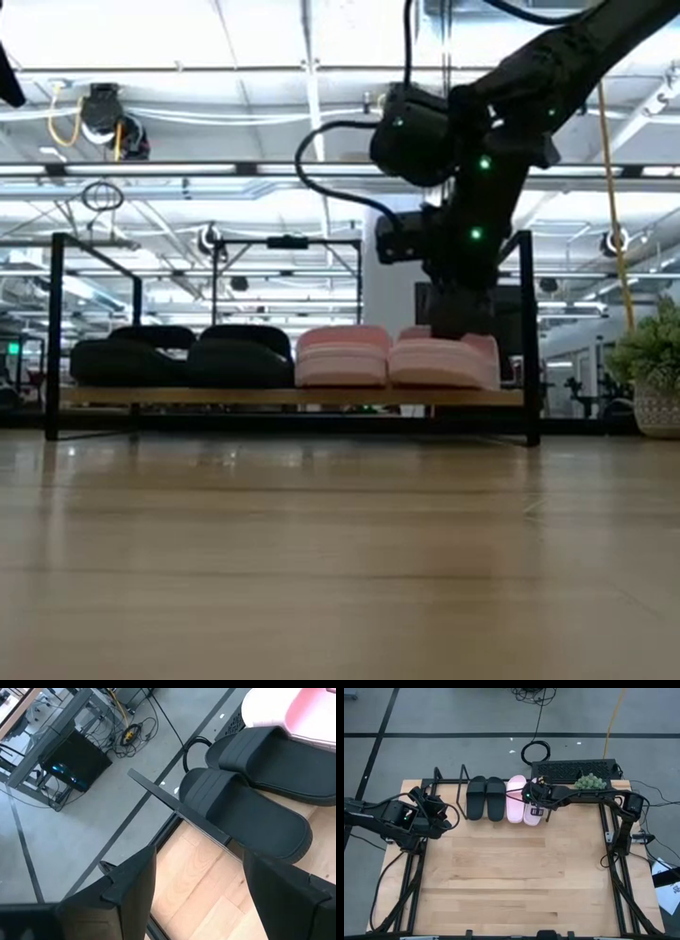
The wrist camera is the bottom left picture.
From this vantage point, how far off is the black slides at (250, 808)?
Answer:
332mm.
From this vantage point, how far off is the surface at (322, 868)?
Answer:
309mm.
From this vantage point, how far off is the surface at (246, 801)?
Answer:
341mm.
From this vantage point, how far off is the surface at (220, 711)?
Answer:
1933mm.
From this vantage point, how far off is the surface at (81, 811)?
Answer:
2443mm.
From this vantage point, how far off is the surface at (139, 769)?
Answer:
2210mm.
